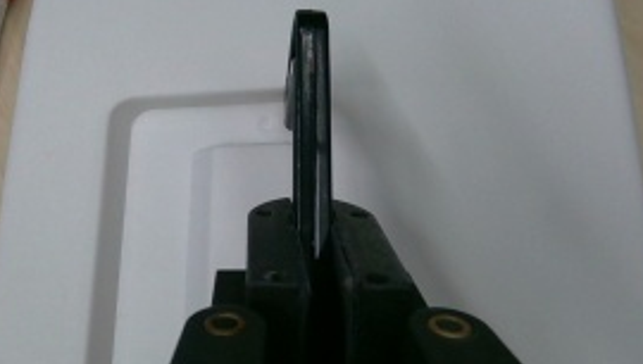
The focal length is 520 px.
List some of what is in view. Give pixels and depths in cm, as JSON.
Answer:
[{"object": "thin handle", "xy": [313, 105], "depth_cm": 9.3}, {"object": "lid", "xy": [487, 153], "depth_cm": 12.6}]

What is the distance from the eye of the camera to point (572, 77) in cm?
13.0

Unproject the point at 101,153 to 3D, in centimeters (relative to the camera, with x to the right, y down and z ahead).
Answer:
(-6.2, -0.8, 14.0)

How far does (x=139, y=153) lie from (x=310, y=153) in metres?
0.073

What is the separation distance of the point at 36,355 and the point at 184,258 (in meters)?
0.043

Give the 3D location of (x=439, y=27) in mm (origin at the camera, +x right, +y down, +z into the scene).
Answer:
(30, -40, 142)

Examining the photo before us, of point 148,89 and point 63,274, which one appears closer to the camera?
point 63,274

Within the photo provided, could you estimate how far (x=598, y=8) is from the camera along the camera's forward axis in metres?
0.136

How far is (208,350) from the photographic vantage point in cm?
6.3

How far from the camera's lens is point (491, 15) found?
14.1 centimetres

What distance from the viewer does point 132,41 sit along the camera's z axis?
15.4 centimetres

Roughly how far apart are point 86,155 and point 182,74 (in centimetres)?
3.6

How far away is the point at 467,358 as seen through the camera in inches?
2.54

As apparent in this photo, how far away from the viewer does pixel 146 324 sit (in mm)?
122

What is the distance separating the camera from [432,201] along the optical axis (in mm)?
123
